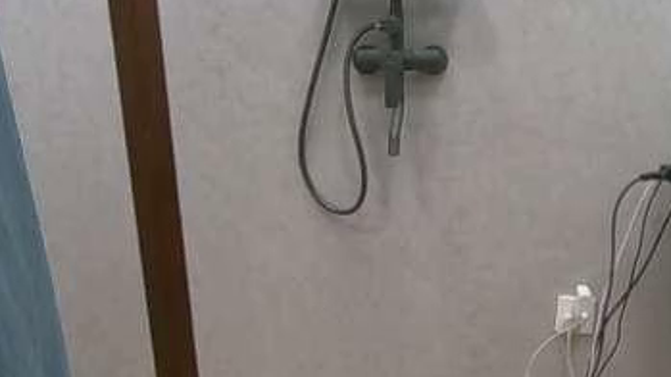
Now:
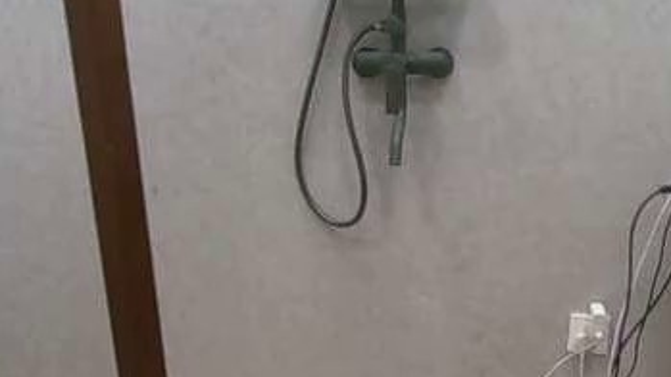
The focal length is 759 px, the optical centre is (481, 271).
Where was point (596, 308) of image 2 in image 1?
[582, 290]
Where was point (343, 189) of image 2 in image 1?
[344, 178]
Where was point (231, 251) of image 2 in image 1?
[238, 237]
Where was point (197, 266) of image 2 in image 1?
[205, 252]
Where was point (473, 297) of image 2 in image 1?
[467, 280]
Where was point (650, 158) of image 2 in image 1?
[632, 149]
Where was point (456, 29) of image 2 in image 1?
[450, 28]
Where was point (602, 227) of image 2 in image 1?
[587, 214]
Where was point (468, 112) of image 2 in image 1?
[461, 106]
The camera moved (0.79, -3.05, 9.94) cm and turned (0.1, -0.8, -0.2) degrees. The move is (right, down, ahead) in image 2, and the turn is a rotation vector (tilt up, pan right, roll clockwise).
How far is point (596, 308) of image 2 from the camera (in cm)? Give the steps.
Match in image 1: (582, 290)
Lens distortion: small
Without the rotation = (582, 290) rotated by (-0.1, 0.8, 0.2) degrees = (593, 292)
Shift in y = 292 - 308 = -16 px
Pixels from centre = 292 - 271 = 21 px
Depth = (focal length * move down - pixels from centre * move ahead) / shift = (759 * (-3.05) - 21 * 9.94) / (-16) = (-2314.95 - 208.74) / (-16) = -2523.69 / (-16) = 157.7 cm
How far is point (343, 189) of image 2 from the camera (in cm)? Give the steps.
Match in image 1: (344, 178)
Lens distortion: small
Without the rotation = (344, 178) rotated by (-0.1, 0.8, 0.2) degrees = (355, 179)
Shift in x = 355 - 343 = 12 px
Pixels from centre = 355 - 481 = -126 px
Depth = (focal length * move right - pixels from centre * move ahead) / shift = (759 * 0.79 - (-126) * 9.94) / 12 = (599.61 - (-1252.44)) / 12 = 1852.05 / 12 = 154.3 cm
